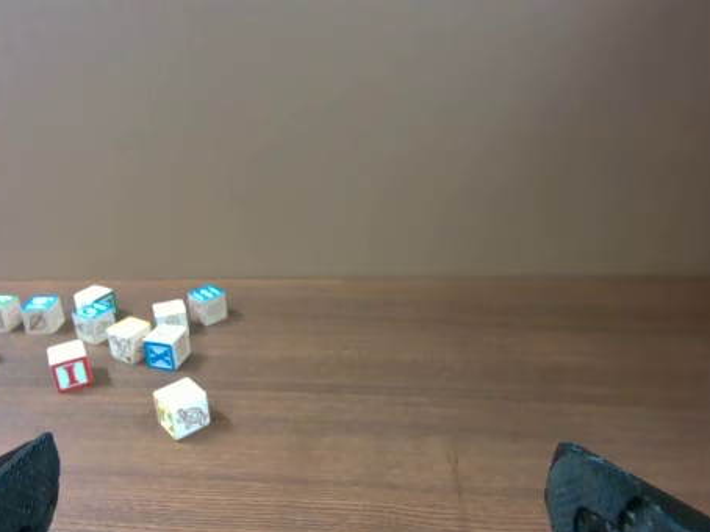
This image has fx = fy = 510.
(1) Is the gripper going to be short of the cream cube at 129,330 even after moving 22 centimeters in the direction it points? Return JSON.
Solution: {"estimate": true}
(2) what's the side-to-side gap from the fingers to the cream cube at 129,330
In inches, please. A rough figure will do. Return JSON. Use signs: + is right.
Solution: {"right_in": -6}
